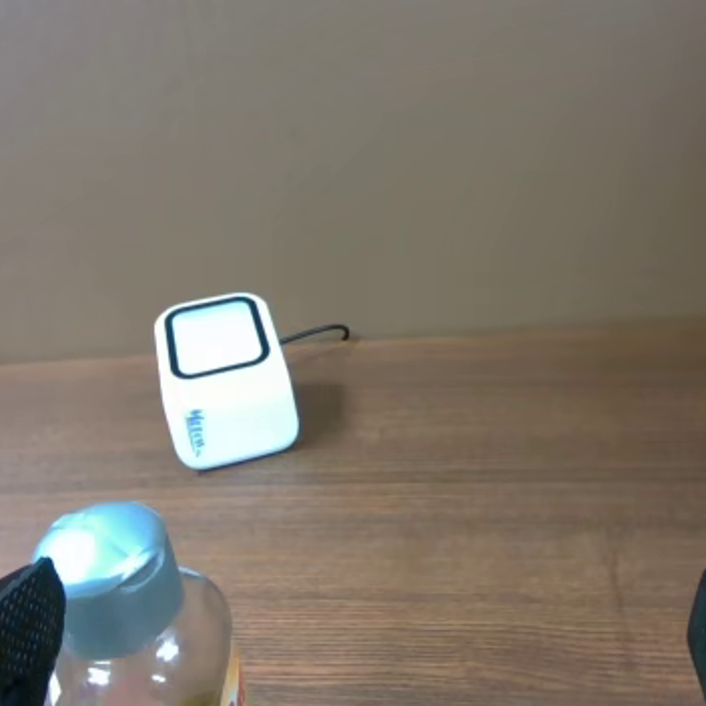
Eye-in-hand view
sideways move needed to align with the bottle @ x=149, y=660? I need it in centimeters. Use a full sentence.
Measured left/right from the fingertips, the bottle @ x=149, y=660 sits 5.5 cm left.

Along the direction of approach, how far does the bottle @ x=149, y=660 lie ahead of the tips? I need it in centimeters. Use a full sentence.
Ignoring sideways offset, the bottle @ x=149, y=660 is ahead of the fingertips along the tool axis by 3.9 cm.

